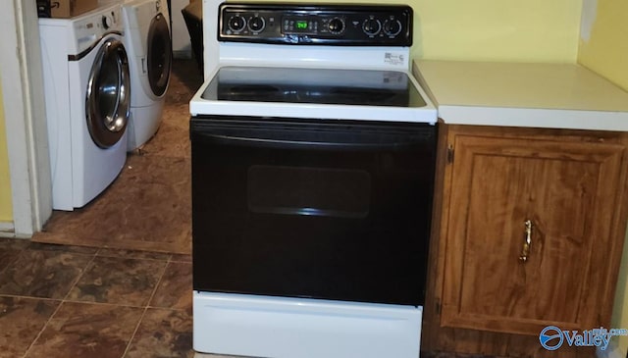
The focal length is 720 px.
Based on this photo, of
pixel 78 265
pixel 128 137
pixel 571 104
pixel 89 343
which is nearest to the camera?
pixel 571 104

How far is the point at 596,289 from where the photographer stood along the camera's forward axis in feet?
6.82

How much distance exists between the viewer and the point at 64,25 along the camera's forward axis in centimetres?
305

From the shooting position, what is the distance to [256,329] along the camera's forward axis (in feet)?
7.18

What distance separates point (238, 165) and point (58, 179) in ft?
5.12

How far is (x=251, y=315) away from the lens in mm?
2176

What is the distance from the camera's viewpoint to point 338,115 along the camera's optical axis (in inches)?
77.5

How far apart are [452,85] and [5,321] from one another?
1677 mm

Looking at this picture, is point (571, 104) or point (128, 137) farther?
point (128, 137)

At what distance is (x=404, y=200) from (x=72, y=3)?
187cm

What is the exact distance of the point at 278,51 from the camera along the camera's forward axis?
2.49 m

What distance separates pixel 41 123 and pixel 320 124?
1.65 meters

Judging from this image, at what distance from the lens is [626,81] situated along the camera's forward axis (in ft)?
6.92

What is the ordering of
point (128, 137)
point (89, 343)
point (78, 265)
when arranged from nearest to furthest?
point (89, 343)
point (78, 265)
point (128, 137)

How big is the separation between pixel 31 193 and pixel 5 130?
0.29 metres

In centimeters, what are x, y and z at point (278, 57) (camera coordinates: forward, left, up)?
(250, 12, 42)

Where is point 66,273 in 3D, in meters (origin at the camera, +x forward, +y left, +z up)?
(2.78, 0.96, -0.37)

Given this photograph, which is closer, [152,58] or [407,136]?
[407,136]

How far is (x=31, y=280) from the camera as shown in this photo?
8.91ft

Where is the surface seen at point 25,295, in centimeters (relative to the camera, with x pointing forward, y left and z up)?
(260, 105, -42)

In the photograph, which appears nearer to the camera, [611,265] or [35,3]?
[611,265]

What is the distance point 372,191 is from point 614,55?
2.91ft

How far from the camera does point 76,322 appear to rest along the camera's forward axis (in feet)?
8.00
